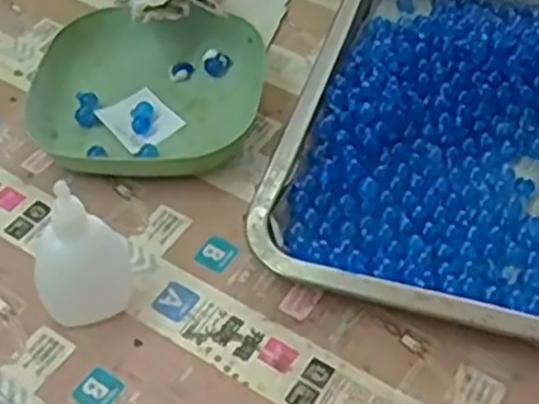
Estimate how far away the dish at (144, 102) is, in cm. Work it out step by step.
Edges: (27, 93), (261, 93)
True span ~ 15.2 cm
Apparent span = 261 - 27 = 234 px
Focal length ~ 800 px
Distance from the camera = focal length * true span / apparent span = 800 * 15.2 / 234 = 52.0 cm
